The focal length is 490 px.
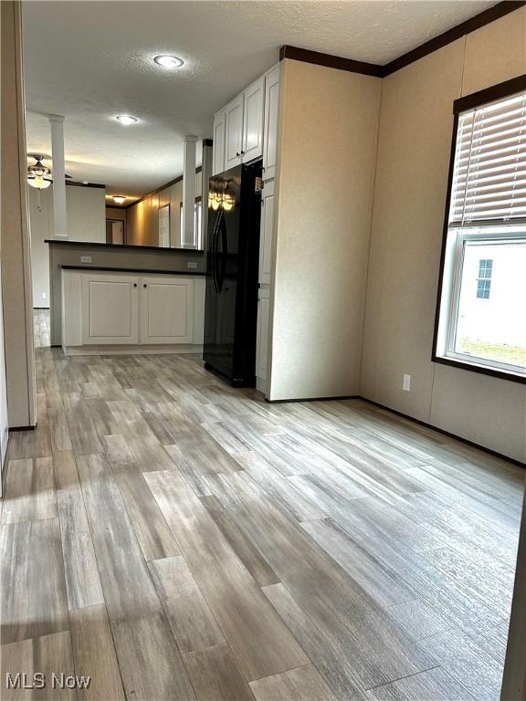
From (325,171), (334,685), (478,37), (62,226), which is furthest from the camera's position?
(62,226)

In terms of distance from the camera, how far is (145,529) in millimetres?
1742

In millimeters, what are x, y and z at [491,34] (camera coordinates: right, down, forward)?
(1210, -1674, 2586)

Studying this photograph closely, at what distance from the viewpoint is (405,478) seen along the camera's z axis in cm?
231

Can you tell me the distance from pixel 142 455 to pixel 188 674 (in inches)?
55.2

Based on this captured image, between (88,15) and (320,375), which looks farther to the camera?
(320,375)

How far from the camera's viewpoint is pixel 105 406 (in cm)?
324

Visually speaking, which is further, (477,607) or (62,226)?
(62,226)

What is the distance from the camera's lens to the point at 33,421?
2713 millimetres

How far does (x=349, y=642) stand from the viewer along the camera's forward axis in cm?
125

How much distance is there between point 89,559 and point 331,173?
9.51 feet

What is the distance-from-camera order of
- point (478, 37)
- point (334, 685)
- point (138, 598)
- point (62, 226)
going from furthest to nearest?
point (62, 226), point (478, 37), point (138, 598), point (334, 685)

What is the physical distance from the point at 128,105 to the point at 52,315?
232cm

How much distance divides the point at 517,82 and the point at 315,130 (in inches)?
51.4

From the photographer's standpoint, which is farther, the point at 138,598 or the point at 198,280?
the point at 198,280

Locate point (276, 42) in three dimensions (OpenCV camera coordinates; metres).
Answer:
(0.08, -1.97, 3.12)

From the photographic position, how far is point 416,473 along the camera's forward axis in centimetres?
238

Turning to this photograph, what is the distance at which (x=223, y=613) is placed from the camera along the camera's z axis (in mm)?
1334

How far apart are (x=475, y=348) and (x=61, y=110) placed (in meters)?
4.52

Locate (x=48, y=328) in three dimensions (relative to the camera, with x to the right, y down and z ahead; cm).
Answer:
(-302, -32, 688)

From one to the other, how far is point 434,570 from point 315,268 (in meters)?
2.34

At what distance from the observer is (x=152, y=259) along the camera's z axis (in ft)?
17.4

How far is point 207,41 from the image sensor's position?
3.17 meters
